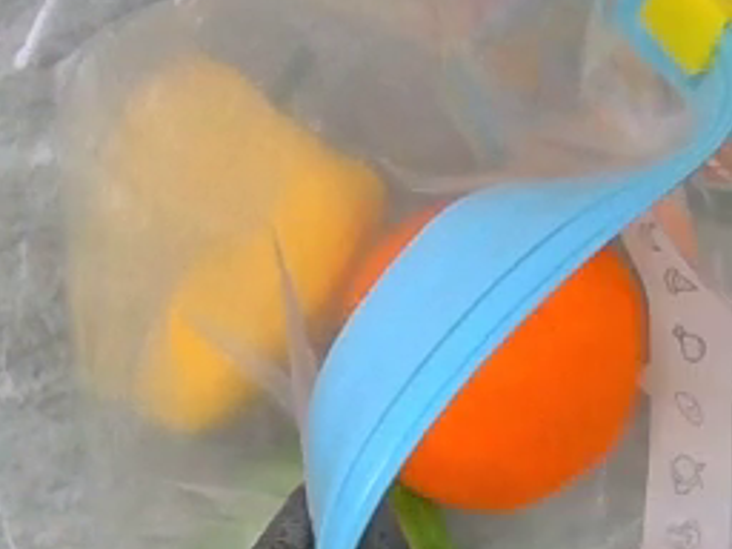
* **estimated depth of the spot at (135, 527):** 35.7 cm
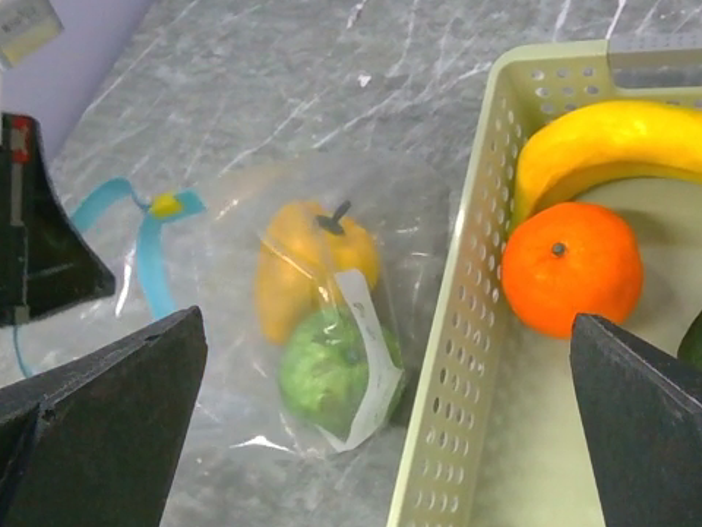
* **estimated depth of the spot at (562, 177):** 35.0 cm
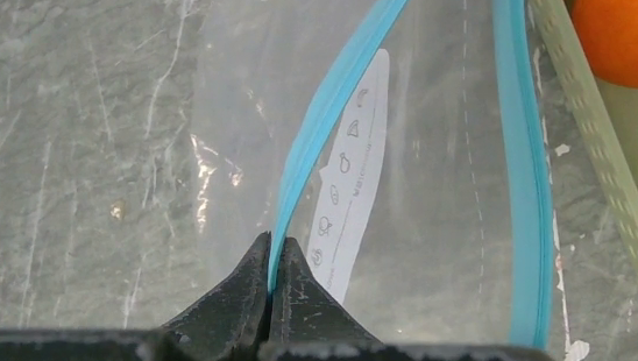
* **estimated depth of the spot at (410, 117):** 33.2 cm
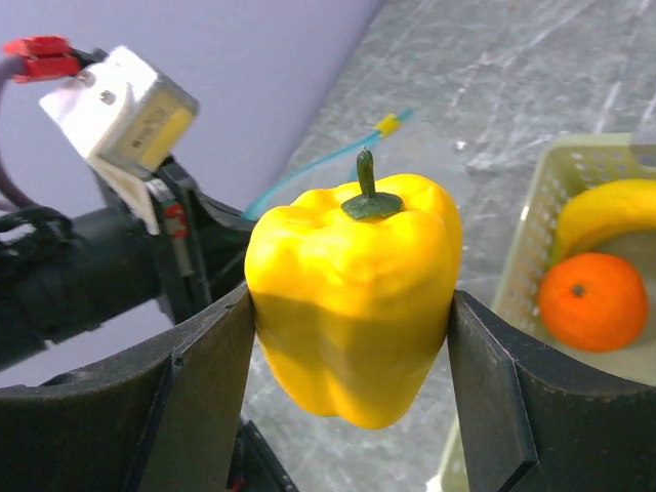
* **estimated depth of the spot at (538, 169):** 34.2 cm
